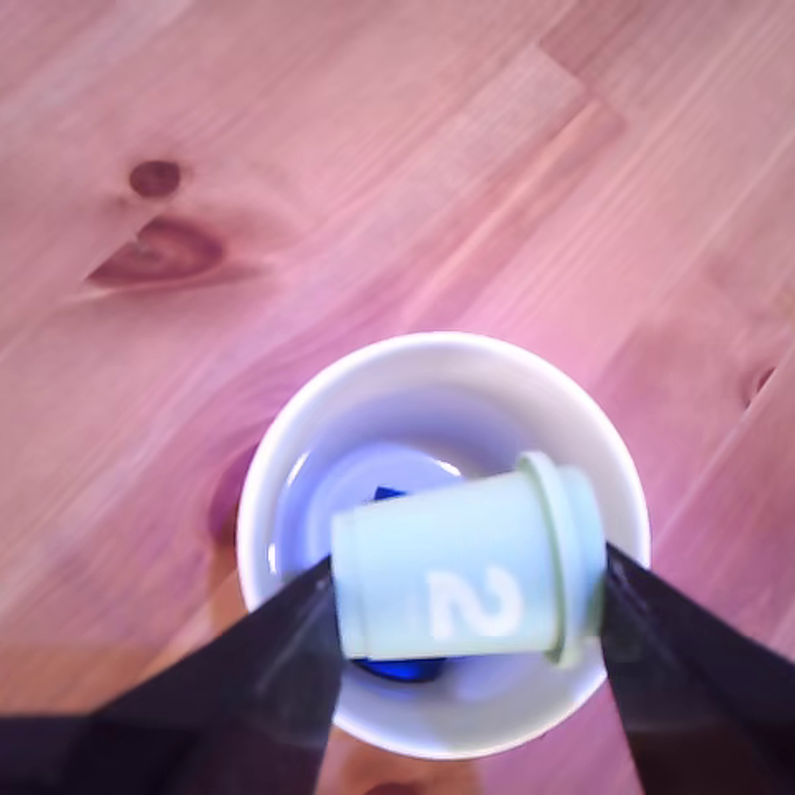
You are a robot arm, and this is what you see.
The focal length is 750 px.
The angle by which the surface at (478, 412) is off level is 84 degrees.
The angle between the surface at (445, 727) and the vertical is 12 degrees.
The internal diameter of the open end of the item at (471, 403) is 8 cm.
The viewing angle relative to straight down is 15 degrees.
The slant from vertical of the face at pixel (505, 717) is 13 degrees.
